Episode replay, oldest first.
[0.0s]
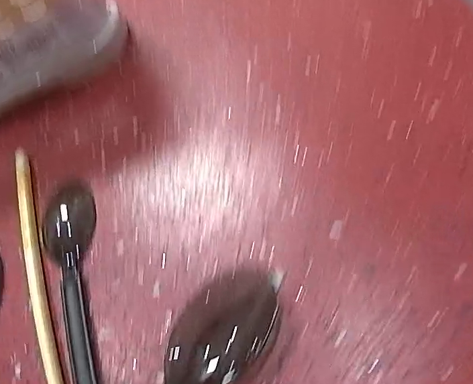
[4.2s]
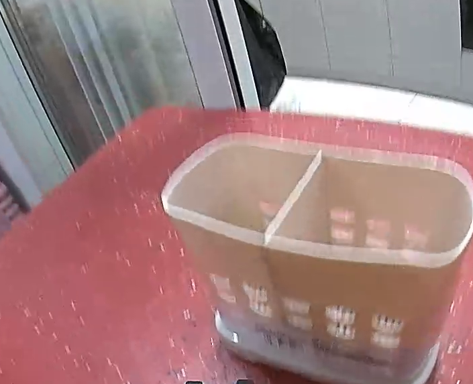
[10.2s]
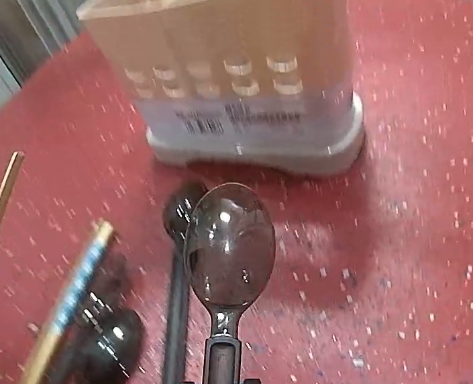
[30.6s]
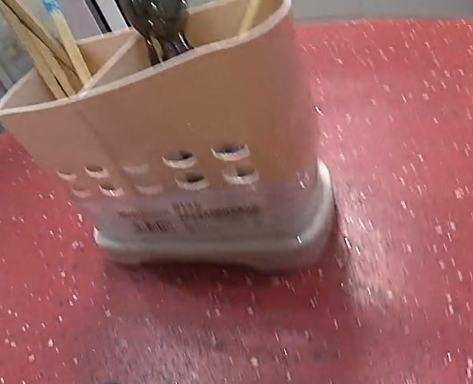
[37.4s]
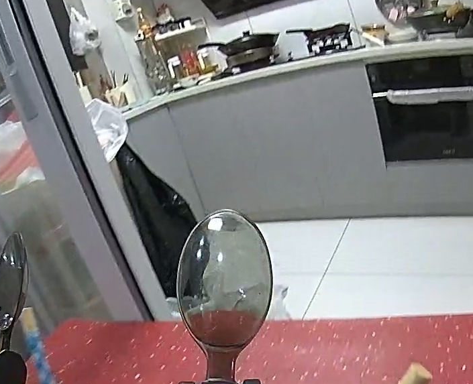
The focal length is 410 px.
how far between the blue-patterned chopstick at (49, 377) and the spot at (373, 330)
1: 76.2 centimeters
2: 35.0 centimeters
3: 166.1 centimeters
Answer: 2
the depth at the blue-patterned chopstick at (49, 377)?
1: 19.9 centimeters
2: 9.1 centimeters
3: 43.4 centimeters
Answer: 1
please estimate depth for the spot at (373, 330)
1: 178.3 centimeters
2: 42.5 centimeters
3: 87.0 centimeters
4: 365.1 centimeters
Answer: 2
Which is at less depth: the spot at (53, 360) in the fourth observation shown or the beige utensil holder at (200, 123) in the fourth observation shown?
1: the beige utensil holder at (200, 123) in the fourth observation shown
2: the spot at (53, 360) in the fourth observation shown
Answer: 1
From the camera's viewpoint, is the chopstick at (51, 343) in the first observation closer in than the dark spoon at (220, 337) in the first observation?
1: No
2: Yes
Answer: 1
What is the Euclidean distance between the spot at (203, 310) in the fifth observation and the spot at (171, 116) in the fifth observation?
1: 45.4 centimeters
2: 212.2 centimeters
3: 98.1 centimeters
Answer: 2
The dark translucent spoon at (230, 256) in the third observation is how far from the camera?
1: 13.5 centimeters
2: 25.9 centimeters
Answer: 1
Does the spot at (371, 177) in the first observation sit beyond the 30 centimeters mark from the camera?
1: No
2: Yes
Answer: 1
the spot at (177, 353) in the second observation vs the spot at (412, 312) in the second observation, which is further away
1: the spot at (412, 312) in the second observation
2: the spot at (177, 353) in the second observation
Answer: 2
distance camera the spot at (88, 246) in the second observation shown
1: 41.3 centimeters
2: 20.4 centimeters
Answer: 1
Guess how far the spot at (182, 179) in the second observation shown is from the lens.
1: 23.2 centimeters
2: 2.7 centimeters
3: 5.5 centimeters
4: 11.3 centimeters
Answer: 1
